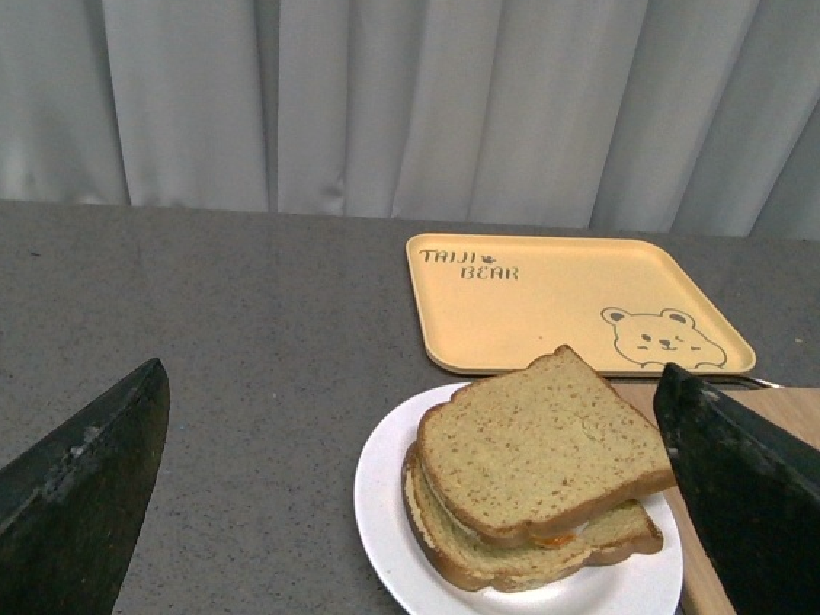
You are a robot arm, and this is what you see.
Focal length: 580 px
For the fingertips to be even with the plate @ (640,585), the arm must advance 4.6in.
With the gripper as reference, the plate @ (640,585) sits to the right.
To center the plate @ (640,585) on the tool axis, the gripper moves 6.1in to the right and 9.9in down.
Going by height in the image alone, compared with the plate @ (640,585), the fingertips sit higher.
